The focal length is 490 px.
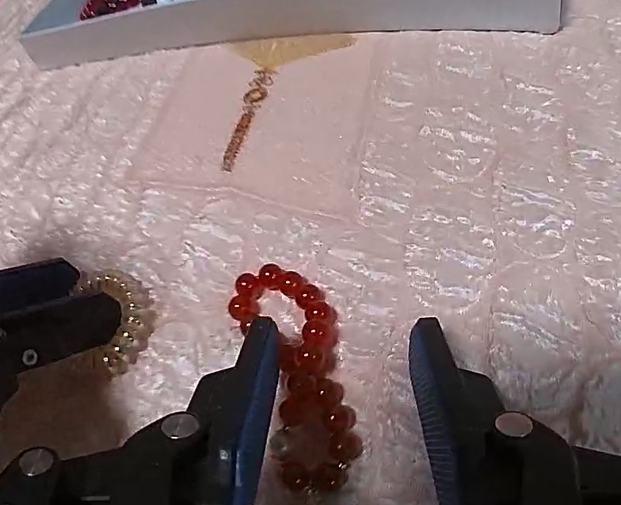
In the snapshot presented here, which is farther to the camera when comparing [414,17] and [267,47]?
[267,47]

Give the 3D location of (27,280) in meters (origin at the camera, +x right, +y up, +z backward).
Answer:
(-0.103, -0.012, -0.156)

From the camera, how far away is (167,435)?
0.079m

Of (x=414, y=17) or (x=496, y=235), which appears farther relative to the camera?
(x=414, y=17)

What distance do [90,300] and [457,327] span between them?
11.2 cm

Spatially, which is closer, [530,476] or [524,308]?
[530,476]

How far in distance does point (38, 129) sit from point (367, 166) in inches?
8.00

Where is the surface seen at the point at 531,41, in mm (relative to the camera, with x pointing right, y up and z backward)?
(95, 89, -180)

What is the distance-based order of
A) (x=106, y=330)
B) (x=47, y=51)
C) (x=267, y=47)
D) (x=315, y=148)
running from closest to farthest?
(x=106, y=330) < (x=315, y=148) < (x=267, y=47) < (x=47, y=51)

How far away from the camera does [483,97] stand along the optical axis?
0.171 metres

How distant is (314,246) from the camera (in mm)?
157

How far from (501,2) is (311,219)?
0.124 meters

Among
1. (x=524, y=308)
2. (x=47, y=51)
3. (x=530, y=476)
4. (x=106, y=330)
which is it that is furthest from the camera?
(x=47, y=51)

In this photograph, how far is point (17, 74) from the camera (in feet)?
1.021

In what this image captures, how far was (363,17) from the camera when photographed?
203mm

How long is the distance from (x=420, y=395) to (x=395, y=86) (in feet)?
0.419

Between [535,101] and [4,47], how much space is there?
436 mm

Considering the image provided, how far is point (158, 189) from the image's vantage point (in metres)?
0.192

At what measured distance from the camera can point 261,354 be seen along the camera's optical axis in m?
0.108

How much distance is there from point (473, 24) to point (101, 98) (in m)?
0.197

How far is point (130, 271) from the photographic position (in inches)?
6.83

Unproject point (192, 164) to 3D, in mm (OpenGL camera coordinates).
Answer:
(-48, 35, -194)

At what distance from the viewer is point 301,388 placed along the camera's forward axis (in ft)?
0.430
